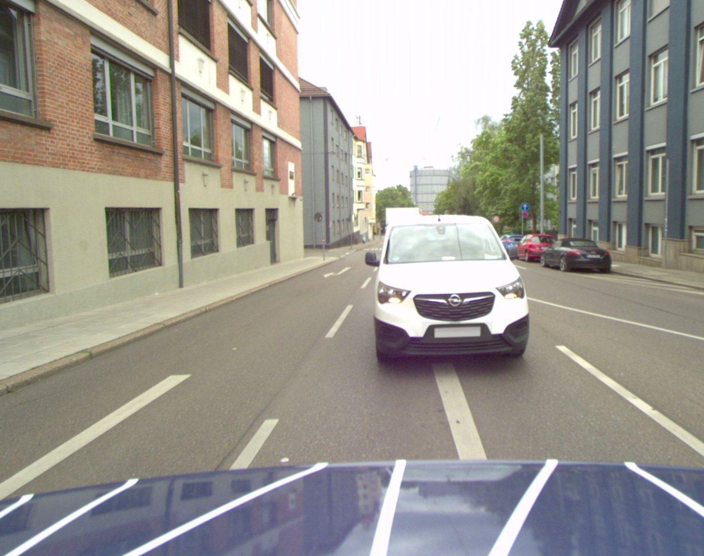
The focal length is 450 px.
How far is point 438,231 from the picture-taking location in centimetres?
615

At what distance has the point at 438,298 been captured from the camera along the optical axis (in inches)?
183

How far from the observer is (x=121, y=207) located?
1085 cm

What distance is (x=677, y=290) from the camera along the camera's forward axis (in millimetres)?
12177

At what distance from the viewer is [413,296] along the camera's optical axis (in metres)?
4.77

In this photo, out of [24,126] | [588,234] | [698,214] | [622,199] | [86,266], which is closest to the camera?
[24,126]

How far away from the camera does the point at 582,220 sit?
79.2ft

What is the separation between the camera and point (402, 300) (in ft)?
15.6

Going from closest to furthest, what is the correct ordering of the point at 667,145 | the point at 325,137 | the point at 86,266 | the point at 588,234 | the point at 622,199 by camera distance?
the point at 86,266, the point at 667,145, the point at 622,199, the point at 588,234, the point at 325,137

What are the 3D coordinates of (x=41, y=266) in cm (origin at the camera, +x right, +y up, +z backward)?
(-557, 25, -887)

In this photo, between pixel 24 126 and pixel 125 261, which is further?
pixel 125 261

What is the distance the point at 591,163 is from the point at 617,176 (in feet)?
9.80

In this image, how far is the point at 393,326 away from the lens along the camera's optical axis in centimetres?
473

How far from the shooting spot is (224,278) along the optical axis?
1682 centimetres

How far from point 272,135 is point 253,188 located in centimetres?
434

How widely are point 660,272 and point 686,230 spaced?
180cm

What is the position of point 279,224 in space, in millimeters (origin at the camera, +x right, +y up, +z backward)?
(-3693, 2906, -24087)

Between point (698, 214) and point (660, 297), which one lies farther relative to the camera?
point (698, 214)

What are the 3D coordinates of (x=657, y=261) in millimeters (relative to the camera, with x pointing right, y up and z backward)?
(12609, 656, -17111)

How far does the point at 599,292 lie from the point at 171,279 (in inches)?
463

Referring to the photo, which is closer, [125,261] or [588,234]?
[125,261]

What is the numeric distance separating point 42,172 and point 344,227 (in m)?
42.9

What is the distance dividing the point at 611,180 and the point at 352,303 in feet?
55.8
